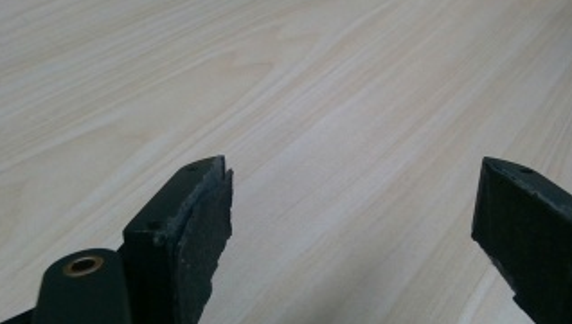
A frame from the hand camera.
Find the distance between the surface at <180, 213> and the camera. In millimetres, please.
76 millimetres.
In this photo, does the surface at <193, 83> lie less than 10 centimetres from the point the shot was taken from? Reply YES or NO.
NO.
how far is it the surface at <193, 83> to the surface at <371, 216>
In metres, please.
0.119 metres.
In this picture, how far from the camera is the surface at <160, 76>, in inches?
8.6 inches.
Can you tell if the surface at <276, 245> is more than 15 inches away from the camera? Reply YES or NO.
NO.
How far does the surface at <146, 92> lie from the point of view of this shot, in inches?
8.3 inches.
